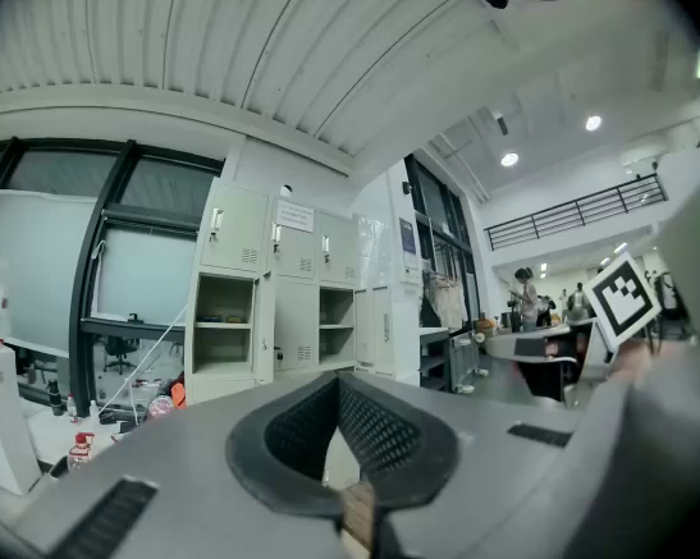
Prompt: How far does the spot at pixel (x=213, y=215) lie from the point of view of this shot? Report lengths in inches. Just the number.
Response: 28.9

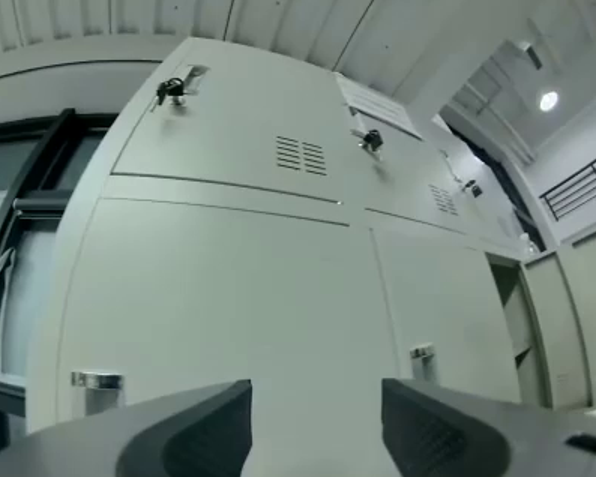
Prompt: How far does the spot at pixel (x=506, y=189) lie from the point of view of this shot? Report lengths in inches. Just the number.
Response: 136.4

